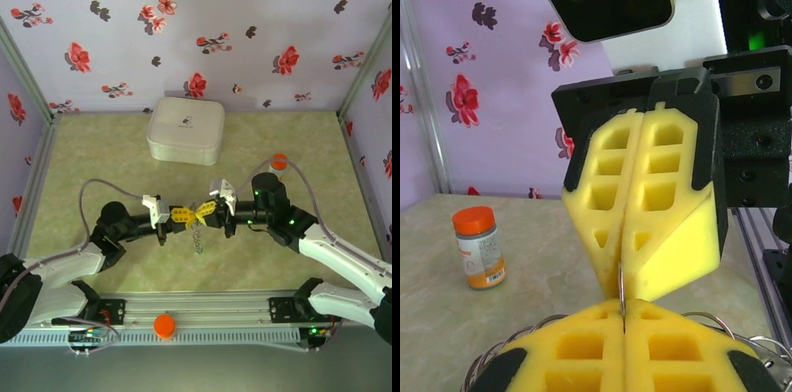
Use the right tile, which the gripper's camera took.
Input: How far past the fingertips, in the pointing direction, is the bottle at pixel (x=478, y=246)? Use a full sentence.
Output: Looking down the gripper's axis, the fingertips are behind the bottle at pixel (x=478, y=246) by 26.4 centimeters.
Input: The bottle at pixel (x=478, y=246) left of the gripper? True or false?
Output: True.
